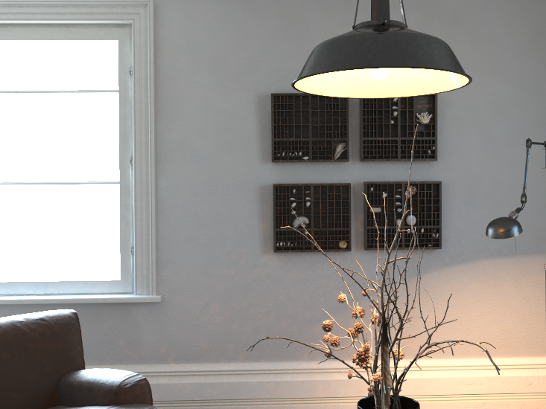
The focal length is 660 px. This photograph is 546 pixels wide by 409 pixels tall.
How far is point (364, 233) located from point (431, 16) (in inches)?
55.1

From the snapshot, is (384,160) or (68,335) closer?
(68,335)

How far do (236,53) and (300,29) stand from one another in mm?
419

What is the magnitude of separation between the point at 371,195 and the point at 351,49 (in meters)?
2.39

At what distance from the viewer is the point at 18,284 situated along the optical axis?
162 inches

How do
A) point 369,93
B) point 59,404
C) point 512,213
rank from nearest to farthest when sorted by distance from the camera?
point 369,93 → point 512,213 → point 59,404

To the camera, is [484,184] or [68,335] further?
[484,184]

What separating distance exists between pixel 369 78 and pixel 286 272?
7.05ft

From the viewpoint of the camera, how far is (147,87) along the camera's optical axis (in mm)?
4021

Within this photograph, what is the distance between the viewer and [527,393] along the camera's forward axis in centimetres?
396

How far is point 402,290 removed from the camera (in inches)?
158

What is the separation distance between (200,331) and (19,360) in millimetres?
1166

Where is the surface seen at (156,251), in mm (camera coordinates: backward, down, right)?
(-4032, 284, -701)

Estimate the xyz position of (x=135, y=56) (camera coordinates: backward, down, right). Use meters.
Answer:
(-4.03, -0.90, -0.83)

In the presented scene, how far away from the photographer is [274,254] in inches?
159

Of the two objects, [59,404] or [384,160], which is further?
[384,160]

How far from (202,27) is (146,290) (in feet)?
5.33

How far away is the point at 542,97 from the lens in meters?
3.99

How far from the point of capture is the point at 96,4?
13.2ft

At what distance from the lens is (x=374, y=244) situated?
3958mm

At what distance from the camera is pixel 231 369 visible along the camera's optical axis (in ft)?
13.2

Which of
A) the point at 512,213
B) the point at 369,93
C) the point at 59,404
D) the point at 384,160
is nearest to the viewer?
the point at 369,93

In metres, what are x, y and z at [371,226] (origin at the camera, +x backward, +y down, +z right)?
(-3.95, 0.13, 0.59)
